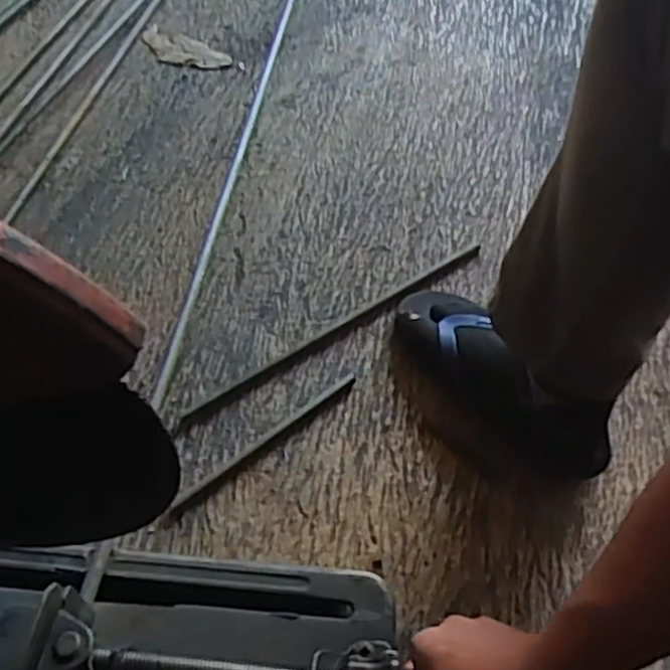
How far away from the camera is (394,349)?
2.460ft

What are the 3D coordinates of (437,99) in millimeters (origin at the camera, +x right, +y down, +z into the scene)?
(146, -338, 1028)

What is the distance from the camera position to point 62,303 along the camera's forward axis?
0.248m

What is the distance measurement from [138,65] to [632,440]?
844mm

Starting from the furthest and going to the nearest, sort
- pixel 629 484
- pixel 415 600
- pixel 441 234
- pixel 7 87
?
pixel 7 87
pixel 441 234
pixel 629 484
pixel 415 600

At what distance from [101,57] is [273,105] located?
282mm

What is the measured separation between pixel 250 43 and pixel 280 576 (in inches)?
33.08

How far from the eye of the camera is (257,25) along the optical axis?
112.8 cm

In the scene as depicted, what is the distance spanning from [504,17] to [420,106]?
28.5 cm

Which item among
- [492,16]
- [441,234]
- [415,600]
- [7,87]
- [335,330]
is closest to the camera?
[415,600]

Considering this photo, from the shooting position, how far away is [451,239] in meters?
0.867

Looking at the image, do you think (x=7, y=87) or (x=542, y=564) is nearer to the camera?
(x=542, y=564)

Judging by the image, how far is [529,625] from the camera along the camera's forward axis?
0.619 m

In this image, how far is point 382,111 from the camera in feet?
3.296

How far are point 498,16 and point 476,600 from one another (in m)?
0.929

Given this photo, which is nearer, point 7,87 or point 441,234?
point 441,234

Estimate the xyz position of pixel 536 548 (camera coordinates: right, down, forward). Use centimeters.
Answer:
(18.4, 19.5, 65.4)

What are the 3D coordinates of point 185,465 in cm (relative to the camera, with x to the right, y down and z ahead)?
(-14.3, 12.5, 68.7)

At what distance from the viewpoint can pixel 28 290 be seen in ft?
0.791

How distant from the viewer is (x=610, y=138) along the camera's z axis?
1.436 feet

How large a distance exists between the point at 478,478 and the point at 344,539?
0.461ft

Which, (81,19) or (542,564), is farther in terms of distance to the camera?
(81,19)

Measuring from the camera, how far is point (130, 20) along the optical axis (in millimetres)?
1124
